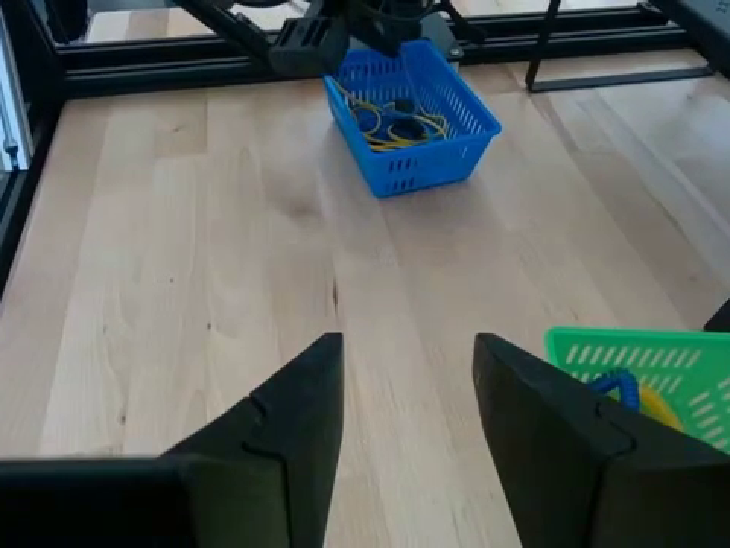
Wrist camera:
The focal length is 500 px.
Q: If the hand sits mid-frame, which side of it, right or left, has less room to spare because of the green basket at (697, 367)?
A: right
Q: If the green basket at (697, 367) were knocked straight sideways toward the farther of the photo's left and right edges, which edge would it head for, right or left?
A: left
